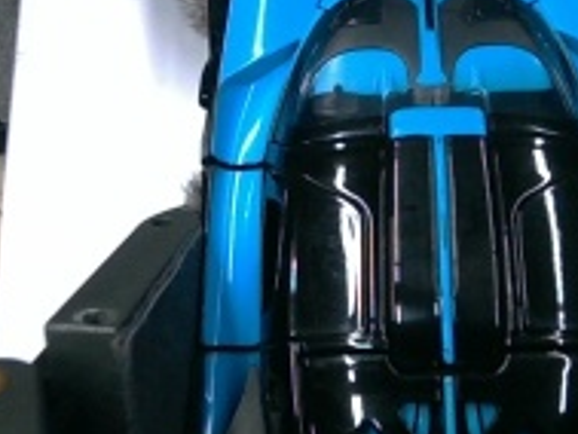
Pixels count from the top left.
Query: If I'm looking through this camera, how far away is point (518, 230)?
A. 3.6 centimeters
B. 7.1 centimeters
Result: B. 7.1 centimeters
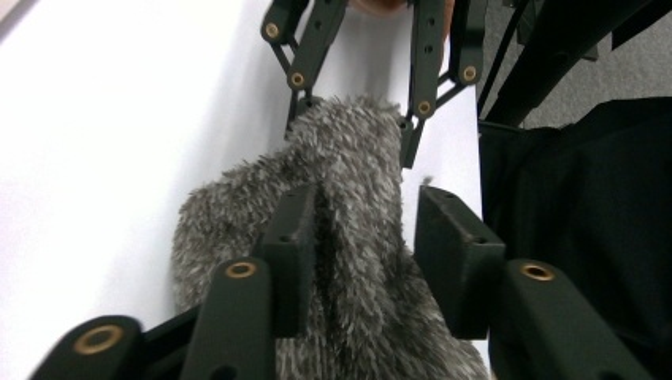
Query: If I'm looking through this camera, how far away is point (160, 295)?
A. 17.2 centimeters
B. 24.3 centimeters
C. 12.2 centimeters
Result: A. 17.2 centimeters
